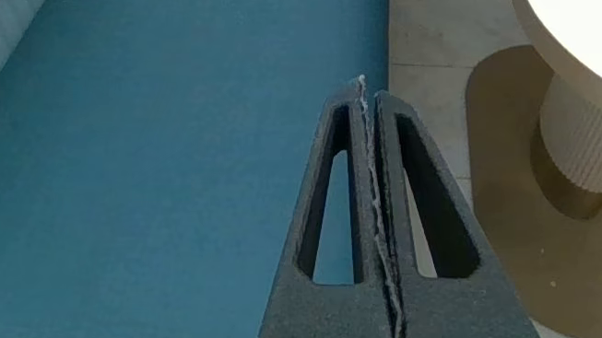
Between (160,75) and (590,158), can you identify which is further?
(590,158)

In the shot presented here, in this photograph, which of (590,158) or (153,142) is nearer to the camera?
(153,142)

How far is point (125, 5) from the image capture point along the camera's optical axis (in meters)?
0.888

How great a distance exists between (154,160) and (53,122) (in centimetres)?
15.3

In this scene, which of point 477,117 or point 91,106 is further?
point 477,117

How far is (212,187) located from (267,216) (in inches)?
2.98

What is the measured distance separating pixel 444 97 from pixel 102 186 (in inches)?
37.11

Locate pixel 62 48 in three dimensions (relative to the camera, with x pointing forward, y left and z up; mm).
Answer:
(836, 336, 171)

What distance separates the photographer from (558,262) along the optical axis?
1121 millimetres

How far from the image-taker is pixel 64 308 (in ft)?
1.981

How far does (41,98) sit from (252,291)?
15.68 inches

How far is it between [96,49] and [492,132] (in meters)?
0.858

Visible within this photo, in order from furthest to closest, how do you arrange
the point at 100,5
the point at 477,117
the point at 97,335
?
the point at 477,117 → the point at 100,5 → the point at 97,335

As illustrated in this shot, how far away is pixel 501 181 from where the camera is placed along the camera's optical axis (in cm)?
123.1

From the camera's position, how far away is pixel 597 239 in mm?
1147

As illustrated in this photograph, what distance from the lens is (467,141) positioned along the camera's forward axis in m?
1.328

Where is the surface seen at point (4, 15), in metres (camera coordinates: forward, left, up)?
(0.822, 0.413, 0.215)

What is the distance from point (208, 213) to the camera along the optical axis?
0.657 metres

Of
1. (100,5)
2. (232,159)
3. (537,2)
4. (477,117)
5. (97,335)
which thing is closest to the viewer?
(537,2)

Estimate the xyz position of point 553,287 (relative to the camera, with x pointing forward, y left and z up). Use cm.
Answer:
(109.2, -45.4, -21.2)

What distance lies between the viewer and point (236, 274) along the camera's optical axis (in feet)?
2.006

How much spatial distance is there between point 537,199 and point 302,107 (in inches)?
26.61

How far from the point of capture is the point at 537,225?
1170 mm
